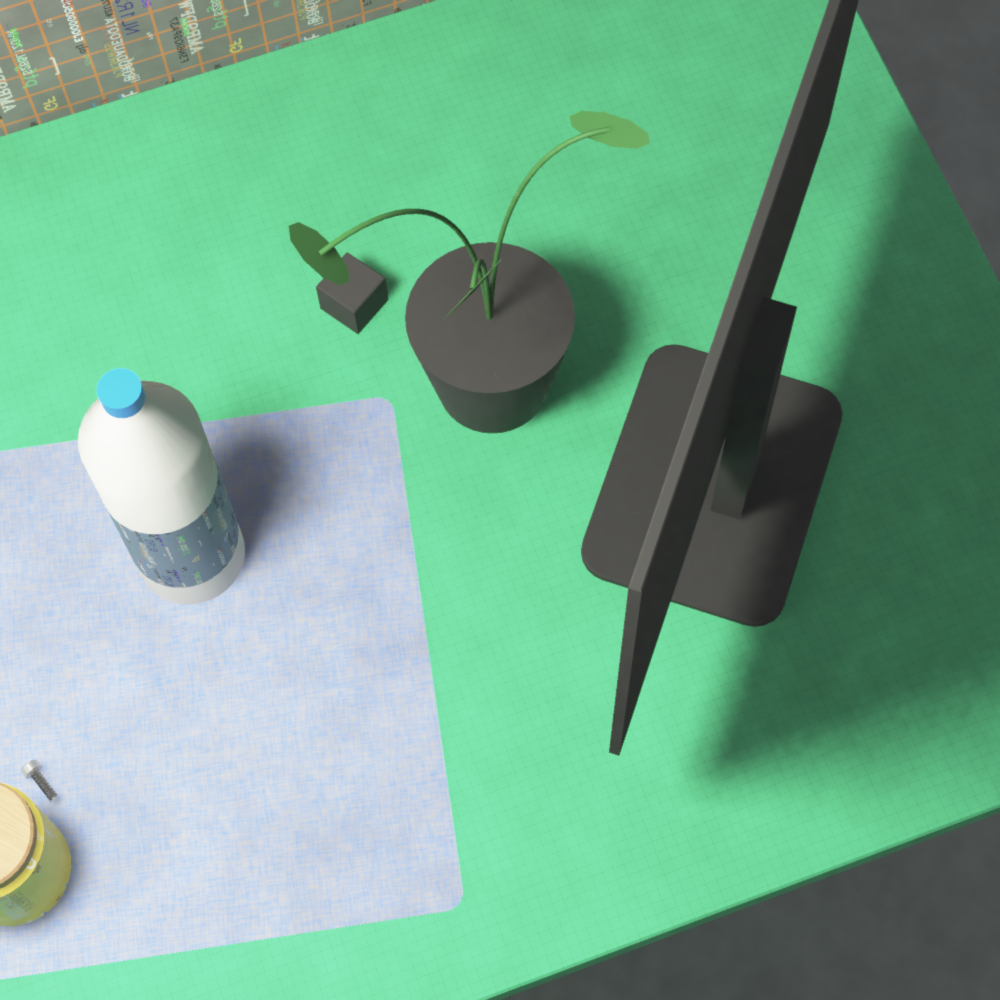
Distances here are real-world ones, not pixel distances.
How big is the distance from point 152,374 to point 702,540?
48.4 cm

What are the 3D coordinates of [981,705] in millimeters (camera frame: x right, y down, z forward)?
(378, 161, 1611)

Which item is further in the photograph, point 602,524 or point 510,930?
point 602,524

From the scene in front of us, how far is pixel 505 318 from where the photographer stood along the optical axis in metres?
1.613

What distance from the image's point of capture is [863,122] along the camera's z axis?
181.7cm

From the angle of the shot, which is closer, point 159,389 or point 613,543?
point 159,389

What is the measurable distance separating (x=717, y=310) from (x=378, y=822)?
0.523 metres

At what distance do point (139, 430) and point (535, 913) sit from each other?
0.477 m

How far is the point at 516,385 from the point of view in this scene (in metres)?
1.591

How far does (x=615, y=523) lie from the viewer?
166.4 centimetres

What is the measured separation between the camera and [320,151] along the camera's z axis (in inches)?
71.46

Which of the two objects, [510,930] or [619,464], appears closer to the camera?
[510,930]

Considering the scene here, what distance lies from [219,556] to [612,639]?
31.8 cm

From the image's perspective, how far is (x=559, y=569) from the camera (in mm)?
1660

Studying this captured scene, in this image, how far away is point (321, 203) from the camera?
1.795m

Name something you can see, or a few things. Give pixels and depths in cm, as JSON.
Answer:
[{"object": "cube", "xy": [354, 295], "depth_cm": 171.2}, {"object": "bolt", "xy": [39, 779], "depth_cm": 158.9}]

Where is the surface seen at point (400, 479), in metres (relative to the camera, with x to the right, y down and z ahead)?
(-0.082, -0.017, 1.692)

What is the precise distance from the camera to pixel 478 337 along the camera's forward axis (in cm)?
160.7
